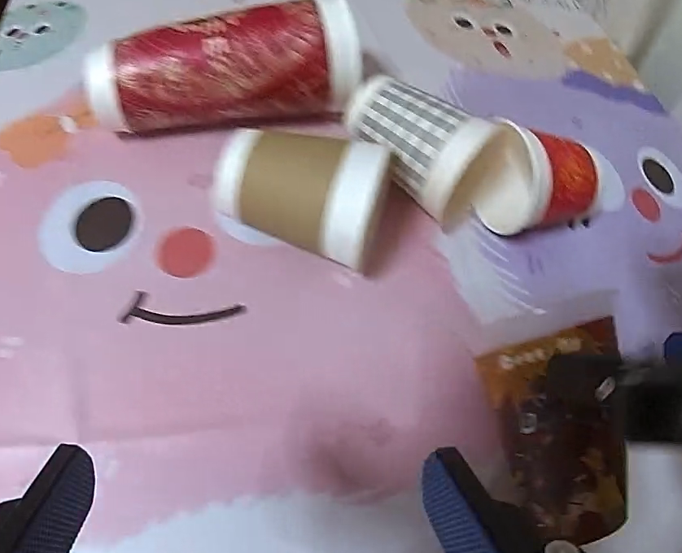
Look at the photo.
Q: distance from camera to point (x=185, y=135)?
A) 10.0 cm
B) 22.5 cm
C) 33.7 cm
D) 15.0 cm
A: C
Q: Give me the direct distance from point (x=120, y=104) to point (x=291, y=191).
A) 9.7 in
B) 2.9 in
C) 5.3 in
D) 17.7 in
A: C
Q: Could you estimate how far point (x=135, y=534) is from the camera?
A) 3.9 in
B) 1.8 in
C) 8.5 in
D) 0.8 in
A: C
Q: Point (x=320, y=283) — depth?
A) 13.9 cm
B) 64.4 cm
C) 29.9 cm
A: C
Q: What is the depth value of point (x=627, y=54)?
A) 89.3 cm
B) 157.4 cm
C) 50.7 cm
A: C
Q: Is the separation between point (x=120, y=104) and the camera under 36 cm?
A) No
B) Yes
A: B
